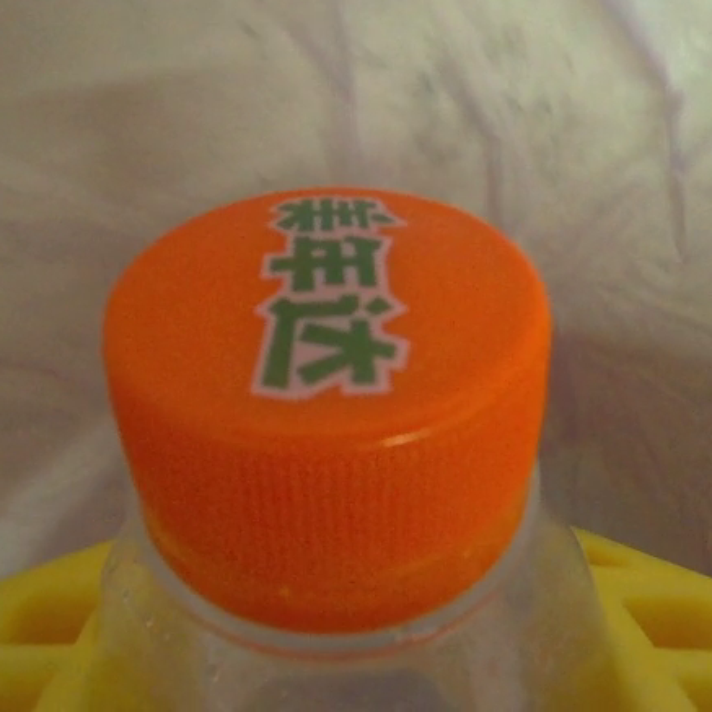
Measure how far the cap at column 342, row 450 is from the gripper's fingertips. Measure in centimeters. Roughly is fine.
5 centimeters.
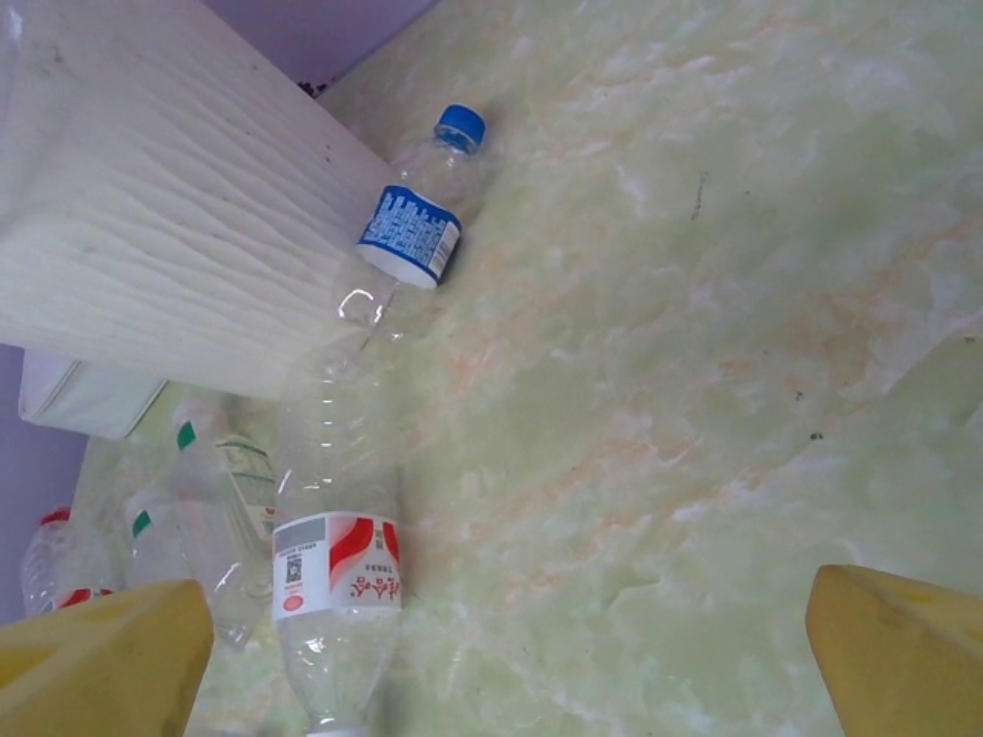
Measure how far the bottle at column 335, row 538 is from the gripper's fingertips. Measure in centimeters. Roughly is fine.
24 centimeters.
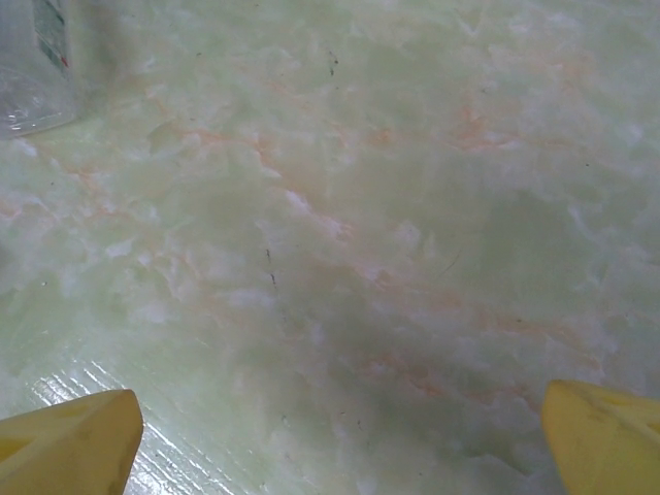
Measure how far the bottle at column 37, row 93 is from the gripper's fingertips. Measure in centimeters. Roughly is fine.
22 centimeters.
